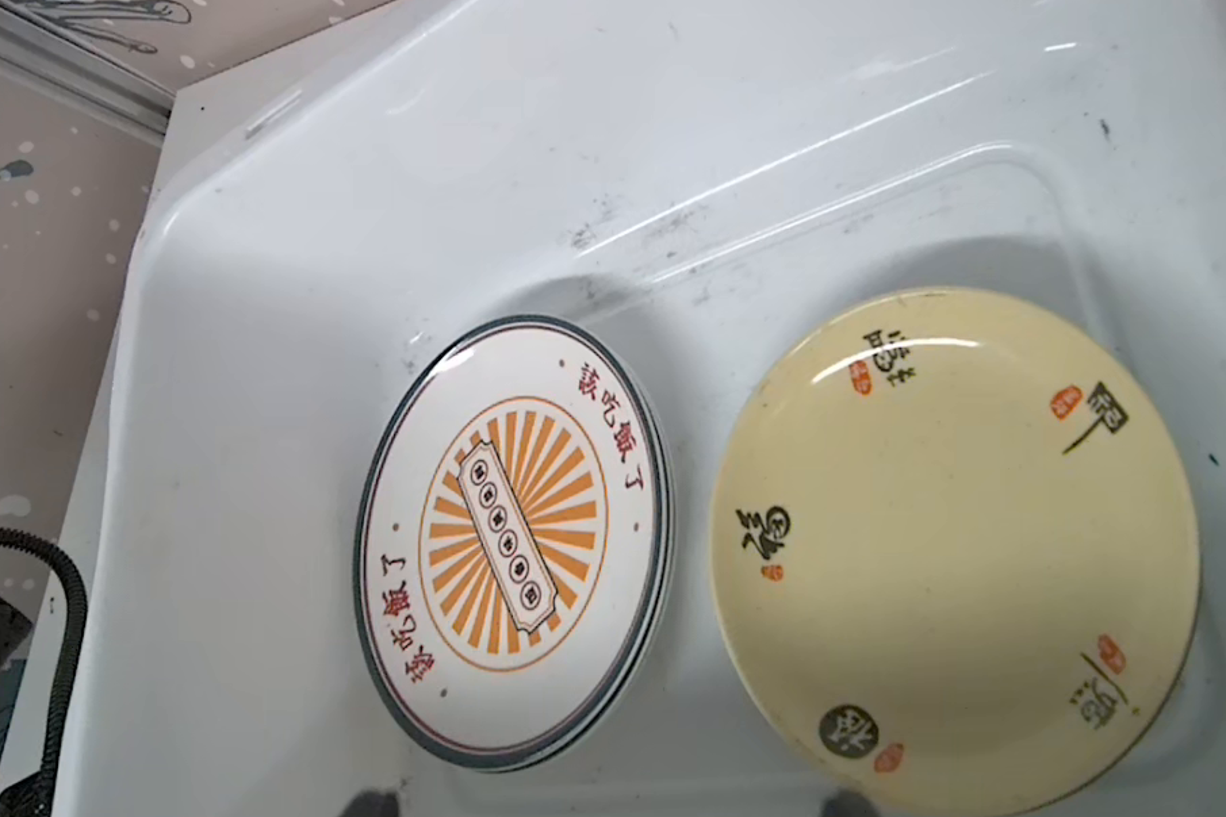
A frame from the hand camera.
Would you need to subtract from the cream plate at 949,511's x-coordinate to reach the centre's x?
[A] no
[B] yes
=> [B]
Would the NumPy slice img[:, :img.shape[1] // 2] include the cream plate at 949,511?
[A] no
[B] yes
=> [A]
